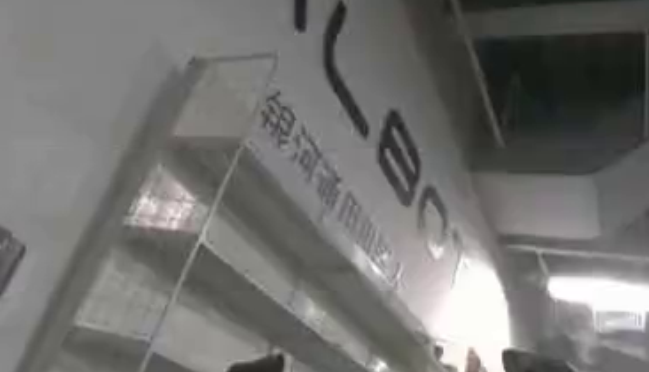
the surface at (103, 48) depth value:
1.7m
the surface at (339, 80) depth from viewpoint:
2.9m
dist the surface at (339, 80) to the surface at (103, 48):
1.3m
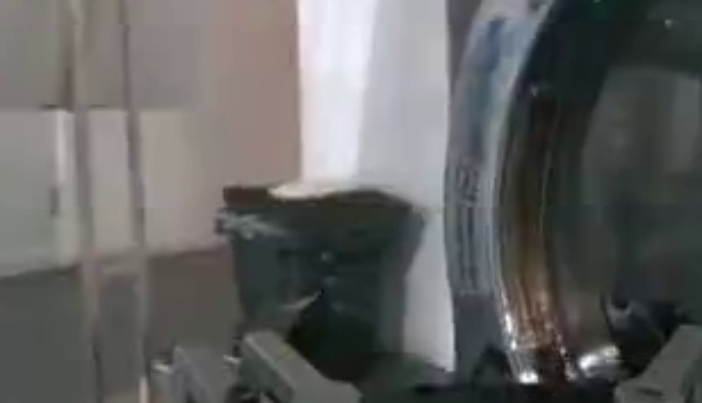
the surface at (147, 37) depth value:
1.7m
the surface at (411, 94) depth from viewpoint:
2.0m
dist the surface at (627, 256) to the surface at (99, 44):
1.3m
